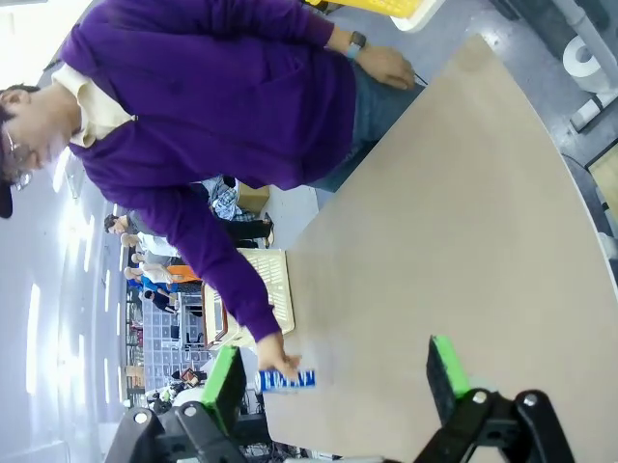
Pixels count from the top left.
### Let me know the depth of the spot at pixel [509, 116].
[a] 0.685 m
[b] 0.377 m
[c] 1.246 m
[b]

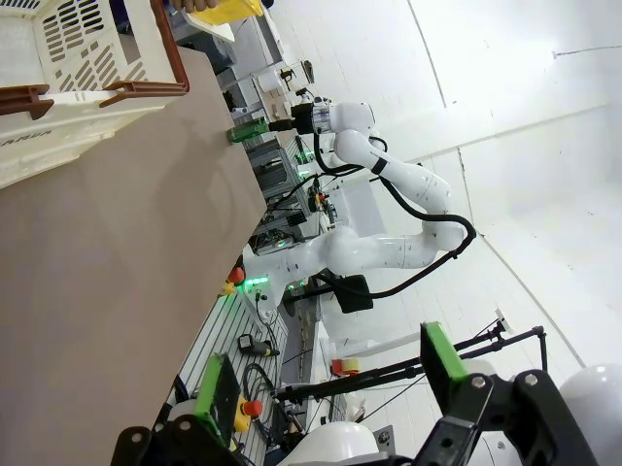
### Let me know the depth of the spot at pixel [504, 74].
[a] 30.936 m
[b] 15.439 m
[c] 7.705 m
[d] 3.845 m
[d]

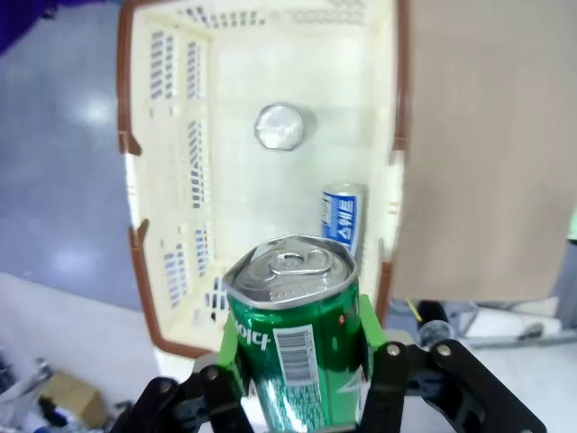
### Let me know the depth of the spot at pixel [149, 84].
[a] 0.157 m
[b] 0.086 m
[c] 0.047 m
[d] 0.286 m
[d]

